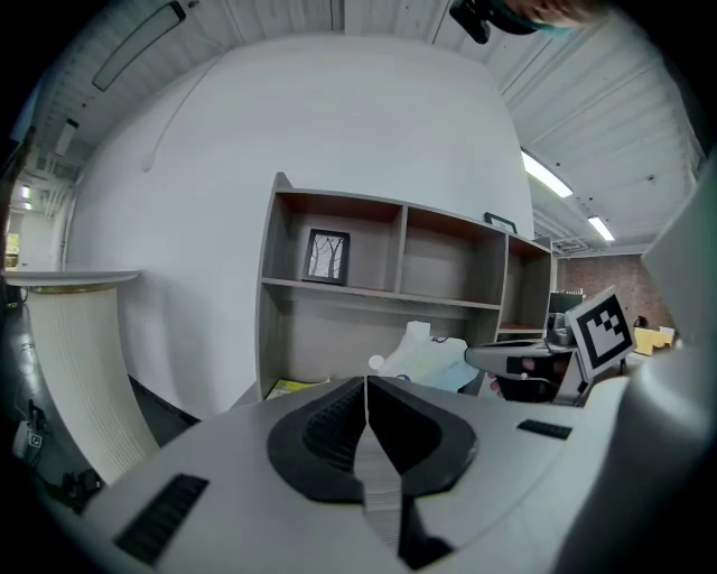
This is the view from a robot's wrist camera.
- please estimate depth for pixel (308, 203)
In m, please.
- 0.399 metres from the camera.
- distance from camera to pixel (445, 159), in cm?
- The camera is 48.7 centimetres from pixel (445, 159).
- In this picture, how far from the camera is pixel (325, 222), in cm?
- It's about 47.8 centimetres away.
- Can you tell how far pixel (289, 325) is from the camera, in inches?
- About 19.1 inches from the camera.
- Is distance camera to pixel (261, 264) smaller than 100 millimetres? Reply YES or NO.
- NO
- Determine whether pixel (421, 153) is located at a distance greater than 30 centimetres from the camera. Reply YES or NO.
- YES
